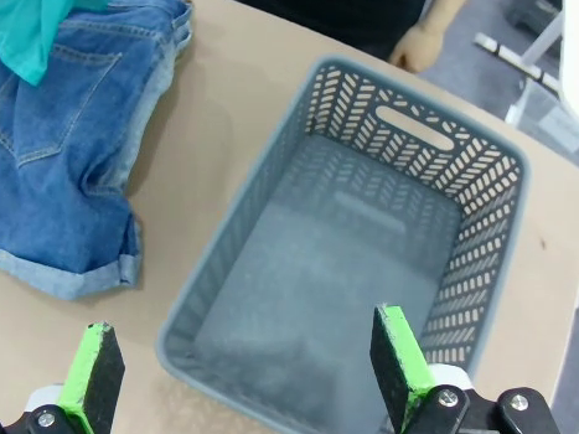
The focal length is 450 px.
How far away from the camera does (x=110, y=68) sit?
0.38m

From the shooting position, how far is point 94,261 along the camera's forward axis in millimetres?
354

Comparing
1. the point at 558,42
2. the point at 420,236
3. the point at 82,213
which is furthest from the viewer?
the point at 558,42

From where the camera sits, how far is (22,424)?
0.09 metres

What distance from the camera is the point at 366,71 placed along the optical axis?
1.285 feet

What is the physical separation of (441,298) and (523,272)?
0.13 m

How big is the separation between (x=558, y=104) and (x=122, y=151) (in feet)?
5.71

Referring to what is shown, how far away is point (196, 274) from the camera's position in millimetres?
308

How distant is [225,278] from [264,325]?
2.33 inches

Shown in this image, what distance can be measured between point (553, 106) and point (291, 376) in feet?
5.56

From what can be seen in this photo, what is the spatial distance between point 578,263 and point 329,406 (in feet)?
1.19

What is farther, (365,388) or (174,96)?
(174,96)

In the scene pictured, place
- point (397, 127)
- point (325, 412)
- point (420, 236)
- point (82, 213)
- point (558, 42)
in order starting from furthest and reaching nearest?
point (558, 42), point (420, 236), point (397, 127), point (325, 412), point (82, 213)

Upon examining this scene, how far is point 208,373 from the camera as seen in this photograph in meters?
0.38

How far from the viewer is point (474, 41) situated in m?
1.82

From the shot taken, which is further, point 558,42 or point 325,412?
point 558,42

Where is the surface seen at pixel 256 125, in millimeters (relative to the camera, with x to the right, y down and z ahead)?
(-37, -102, 499)

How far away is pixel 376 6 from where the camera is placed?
0.63 m

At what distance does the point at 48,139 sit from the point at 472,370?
1.302 feet

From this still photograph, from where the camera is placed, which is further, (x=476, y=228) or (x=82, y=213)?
(x=476, y=228)

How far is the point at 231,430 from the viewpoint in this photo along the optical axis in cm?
38.8

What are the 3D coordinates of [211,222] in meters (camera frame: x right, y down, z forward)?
(-0.079, 0.006, 0.455)

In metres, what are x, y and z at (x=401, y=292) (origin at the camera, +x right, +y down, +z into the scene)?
(0.115, 0.077, 0.449)
